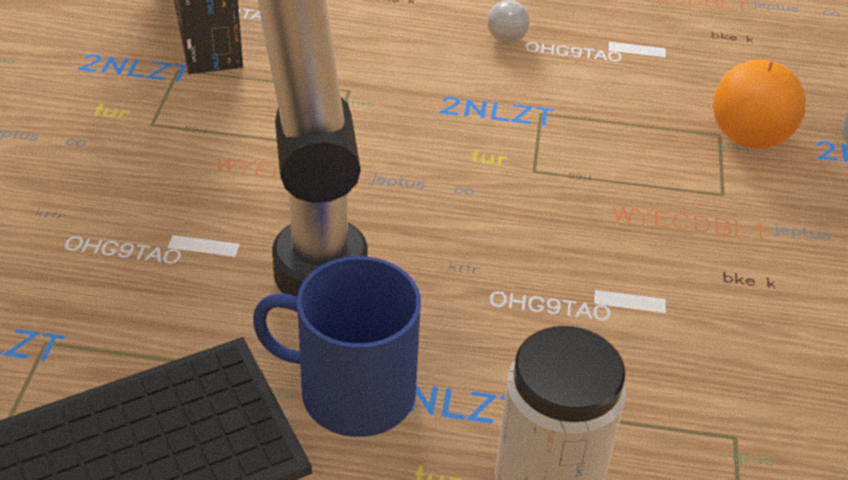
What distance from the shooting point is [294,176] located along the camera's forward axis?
0.862 metres

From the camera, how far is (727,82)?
1.090 meters

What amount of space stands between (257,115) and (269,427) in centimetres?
37.2

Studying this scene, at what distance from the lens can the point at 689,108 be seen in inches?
45.61

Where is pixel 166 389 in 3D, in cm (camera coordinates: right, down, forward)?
(-18.6, 10.8, 87.5)

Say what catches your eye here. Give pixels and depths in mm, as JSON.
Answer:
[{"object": "jar", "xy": [561, 407], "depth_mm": 736}, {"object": "mug", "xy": [350, 372], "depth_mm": 818}]

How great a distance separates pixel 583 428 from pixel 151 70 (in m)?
0.621

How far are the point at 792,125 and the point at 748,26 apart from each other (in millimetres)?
219

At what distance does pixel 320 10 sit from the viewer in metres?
0.790

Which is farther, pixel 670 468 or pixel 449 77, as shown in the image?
pixel 449 77

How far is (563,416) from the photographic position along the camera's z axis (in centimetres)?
74.0

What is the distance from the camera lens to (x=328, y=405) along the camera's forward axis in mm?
851

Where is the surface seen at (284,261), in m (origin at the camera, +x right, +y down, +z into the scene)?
(-0.108, 0.017, 0.943)

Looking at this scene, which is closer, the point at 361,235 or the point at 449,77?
the point at 361,235

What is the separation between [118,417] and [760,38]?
0.762 meters

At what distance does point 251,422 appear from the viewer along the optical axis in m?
0.853

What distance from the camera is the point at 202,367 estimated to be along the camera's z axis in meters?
0.887

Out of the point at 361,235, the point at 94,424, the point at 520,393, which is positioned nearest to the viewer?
the point at 520,393
